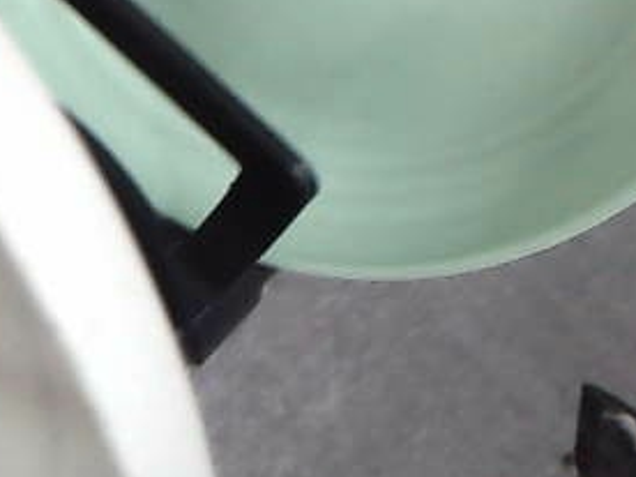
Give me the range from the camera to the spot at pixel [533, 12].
Looking through the camera, the spot at pixel [533, 12] is about 0.227 m away.
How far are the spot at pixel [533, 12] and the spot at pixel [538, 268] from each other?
The Euclidean distance from the spot at pixel [533, 12] to the spot at pixel [538, 268] measures 0.102 m.
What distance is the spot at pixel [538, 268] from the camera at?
In camera coordinates, the spot at pixel [538, 268] has a depth of 0.310 m.
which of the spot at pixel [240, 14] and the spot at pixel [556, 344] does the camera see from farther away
Comparing the spot at pixel [556, 344] and the spot at pixel [240, 14], the more distant object is the spot at pixel [556, 344].
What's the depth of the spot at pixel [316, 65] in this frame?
The range from the camera to the spot at pixel [316, 65] is 0.252 m.
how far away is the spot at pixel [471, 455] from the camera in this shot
Measured from the camera, the spot at pixel [471, 455] is 0.289 m away.
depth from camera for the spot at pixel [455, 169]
The photo places the spot at pixel [455, 169] at a depth of 0.244 m.
